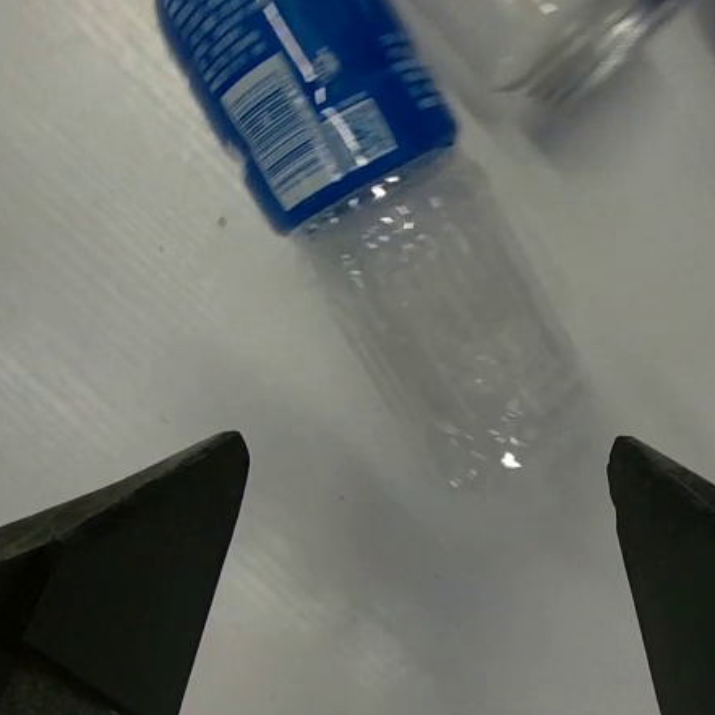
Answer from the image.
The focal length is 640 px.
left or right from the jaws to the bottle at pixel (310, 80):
Left
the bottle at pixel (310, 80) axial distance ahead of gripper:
0.077 m
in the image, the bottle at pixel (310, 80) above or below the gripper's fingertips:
Above
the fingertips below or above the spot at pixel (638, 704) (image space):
Above
